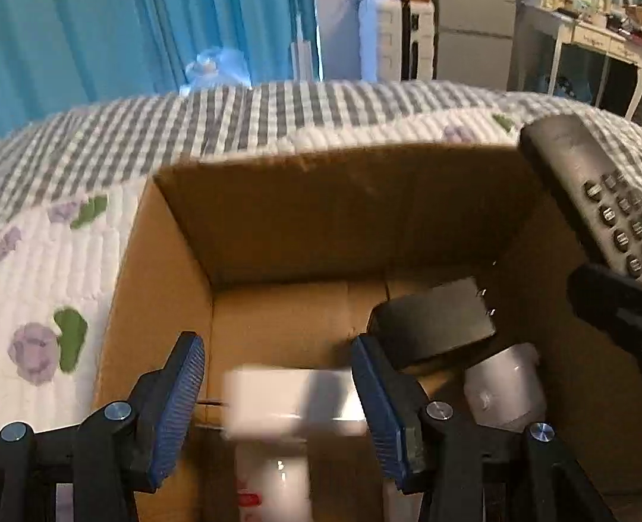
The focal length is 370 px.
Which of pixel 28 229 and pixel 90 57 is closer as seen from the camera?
pixel 28 229

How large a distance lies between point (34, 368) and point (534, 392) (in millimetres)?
297

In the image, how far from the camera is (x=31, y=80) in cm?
77.4

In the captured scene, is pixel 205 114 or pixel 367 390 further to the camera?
pixel 205 114

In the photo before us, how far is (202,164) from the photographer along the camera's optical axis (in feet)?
0.491

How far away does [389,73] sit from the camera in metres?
1.426

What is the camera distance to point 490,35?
1.294 m

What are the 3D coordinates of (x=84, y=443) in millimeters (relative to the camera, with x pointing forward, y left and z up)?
(56, 46, -38)

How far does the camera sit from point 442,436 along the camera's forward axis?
7.0 cm

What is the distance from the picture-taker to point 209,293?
8.66 inches

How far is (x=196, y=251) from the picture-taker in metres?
0.195

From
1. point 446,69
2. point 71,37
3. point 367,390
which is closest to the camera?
point 367,390

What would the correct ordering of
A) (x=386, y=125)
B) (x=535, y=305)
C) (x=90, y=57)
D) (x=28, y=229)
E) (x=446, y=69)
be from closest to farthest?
1. (x=535, y=305)
2. (x=28, y=229)
3. (x=386, y=125)
4. (x=90, y=57)
5. (x=446, y=69)

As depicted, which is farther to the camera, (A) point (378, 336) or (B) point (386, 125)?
(B) point (386, 125)

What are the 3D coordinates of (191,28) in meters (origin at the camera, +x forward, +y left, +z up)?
(1.589, 0.660, 1.250)

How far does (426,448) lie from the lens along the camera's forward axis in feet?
0.232

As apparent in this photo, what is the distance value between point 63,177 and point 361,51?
1.685 meters

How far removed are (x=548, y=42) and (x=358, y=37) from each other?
3.334 ft

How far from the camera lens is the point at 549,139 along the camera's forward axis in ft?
0.321

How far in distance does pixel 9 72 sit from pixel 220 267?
111.9 centimetres

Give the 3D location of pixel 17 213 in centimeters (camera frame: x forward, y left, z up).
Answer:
(25.3, 28.1, 4.3)

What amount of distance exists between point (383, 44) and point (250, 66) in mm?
802

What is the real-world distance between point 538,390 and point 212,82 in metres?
1.417
